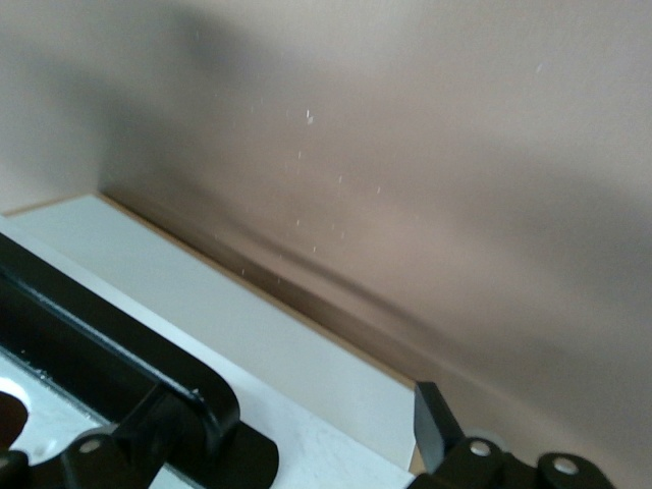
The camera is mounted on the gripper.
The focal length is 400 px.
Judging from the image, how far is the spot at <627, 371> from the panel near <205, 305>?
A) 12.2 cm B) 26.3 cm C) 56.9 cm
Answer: B
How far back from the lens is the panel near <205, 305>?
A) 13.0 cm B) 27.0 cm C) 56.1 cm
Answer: B
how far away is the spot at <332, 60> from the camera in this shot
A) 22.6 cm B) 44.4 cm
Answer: A
